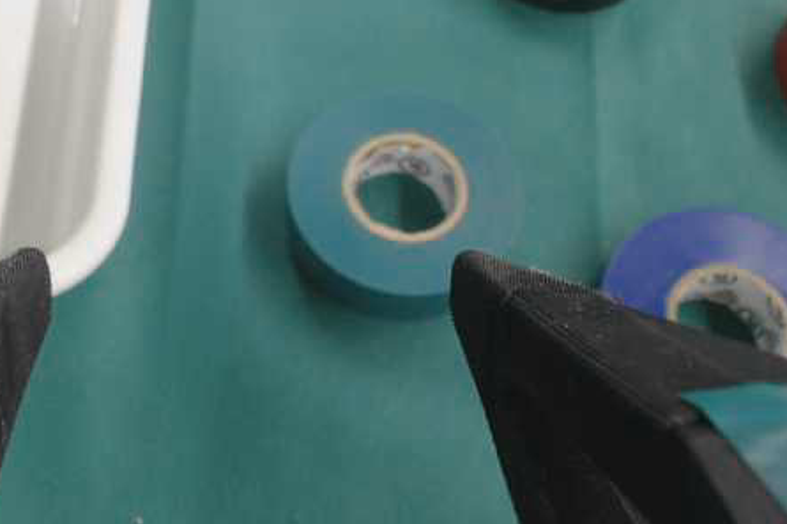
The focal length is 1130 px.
Looking at the teal roll near (381, 268), how wide is it? No need to be exact. Don't use digits.
Answer:
Seven centimetres
What's the camera depth reading for the teal roll near (381, 268)? No need to be exact. Don't use digits.
Answer:
Thirty-two centimetres
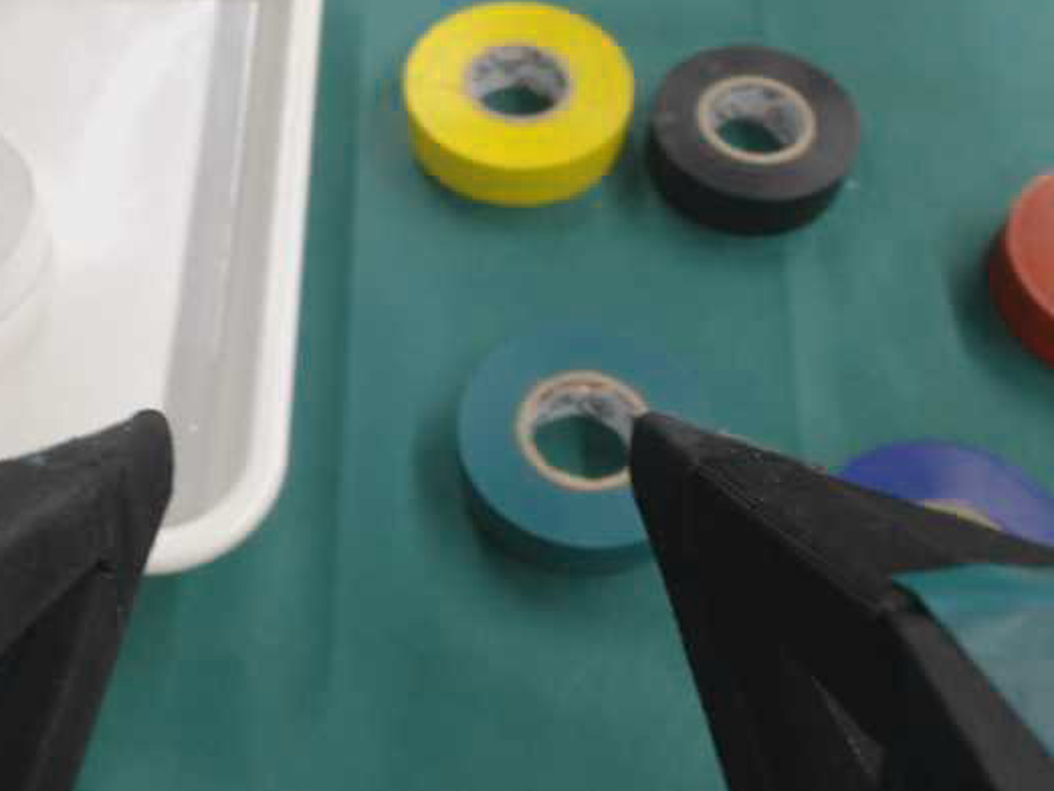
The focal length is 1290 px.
Looking at the black tape near (738, 194), how wide is it? No need to be exact. Don't use digits.
Answer:
Six centimetres
What's the camera depth reading for the black tape near (738, 194)? No need to be exact. Don't use digits.
Answer:
Thirty-nine centimetres
